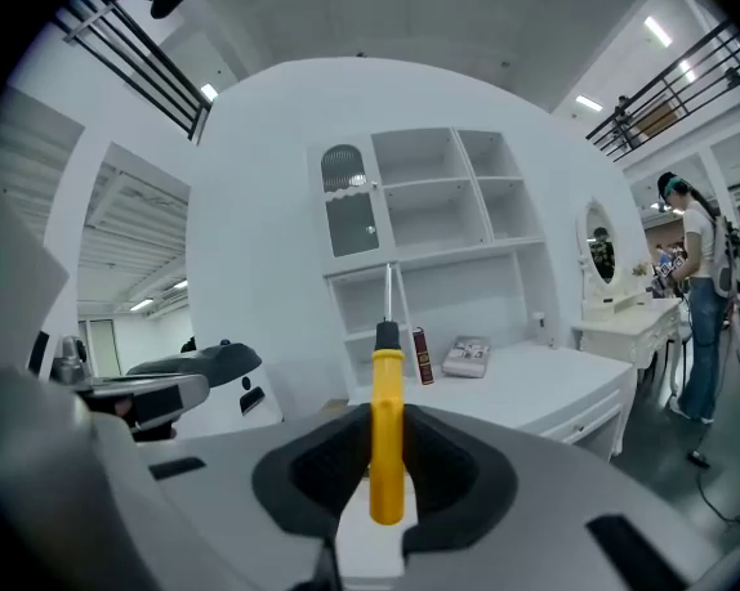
The nearer to the camera, of the white table near x=538, y=380 and the spot at x=418, y=193, is the white table near x=538, y=380.
The nearer to the camera, of the spot at x=223, y=310 and the spot at x=447, y=310, is the spot at x=447, y=310.
From where the picture was taken, the spot at x=382, y=292 is about nine hundred eighty-nine millimetres away.
Between the spot at x=503, y=283 and the white table near x=538, y=380, the distance is five hundred ninety-four millimetres.
The camera sees the spot at x=348, y=321 at a depth of nine hundred ninety-nine millimetres.
The range from the camera to the spot at x=326, y=376 is one thousand twenty-one millimetres.
